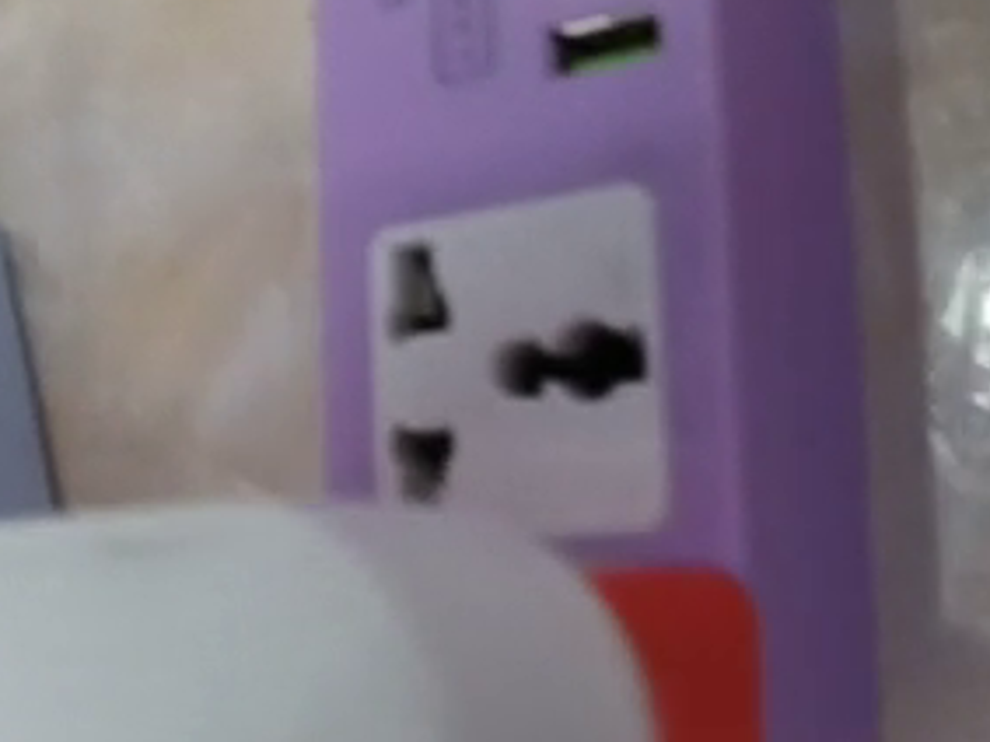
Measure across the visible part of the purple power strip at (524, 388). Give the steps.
Actual span ≈ 5.6 cm
Endpoints: (331, 398), (859, 371)
Span in pixels = √((859 - 331)² + (398 - 371)²) = 529 px
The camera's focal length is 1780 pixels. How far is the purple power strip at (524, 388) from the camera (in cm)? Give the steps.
Depth = focal length · actual span / span in pixels = 1780 · 5.6 / 529 = 18.8 cm
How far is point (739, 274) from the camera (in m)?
0.164
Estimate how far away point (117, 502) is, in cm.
25.2
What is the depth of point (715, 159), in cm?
16.5
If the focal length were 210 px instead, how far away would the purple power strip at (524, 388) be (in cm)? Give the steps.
Depth = focal length · actual span / span in pixels = 210 · 5.6 / 529 = 2.2 cm
